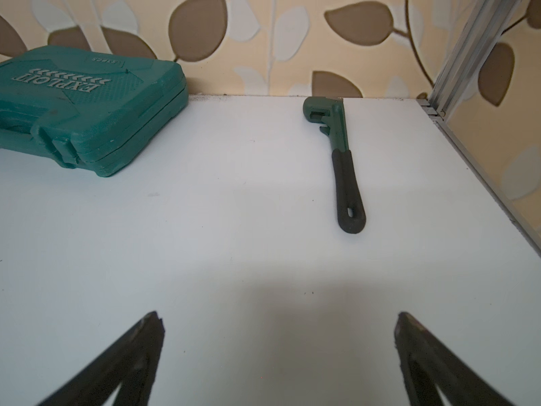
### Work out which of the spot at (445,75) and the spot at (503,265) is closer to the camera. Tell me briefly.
The spot at (503,265), by the look of it.

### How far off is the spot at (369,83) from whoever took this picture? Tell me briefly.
Depth: 39.6 centimetres.

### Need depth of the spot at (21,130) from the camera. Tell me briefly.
27.8 centimetres.

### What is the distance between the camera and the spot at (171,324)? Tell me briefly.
Estimated at 17.0 centimetres.

